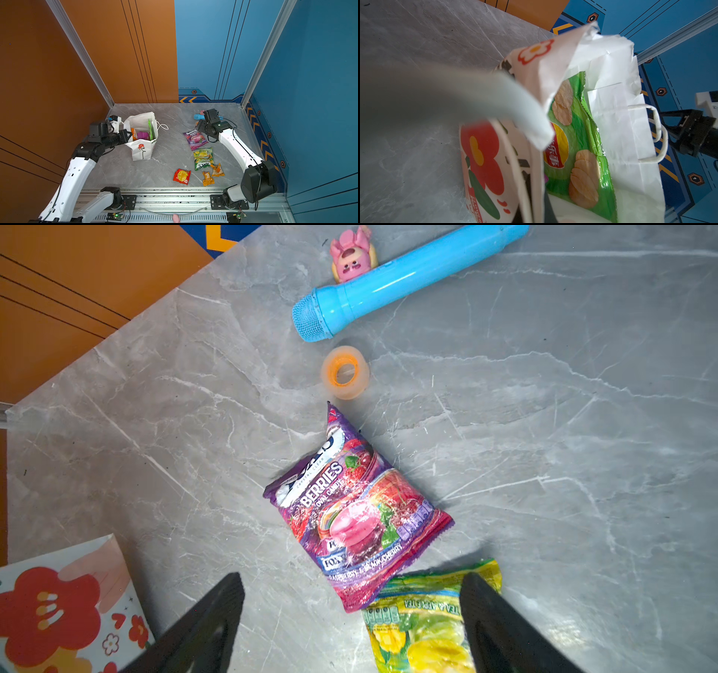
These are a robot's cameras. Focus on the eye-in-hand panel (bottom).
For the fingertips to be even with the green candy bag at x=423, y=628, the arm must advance 6 cm.
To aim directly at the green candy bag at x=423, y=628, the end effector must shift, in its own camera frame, down.
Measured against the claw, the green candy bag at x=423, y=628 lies right.
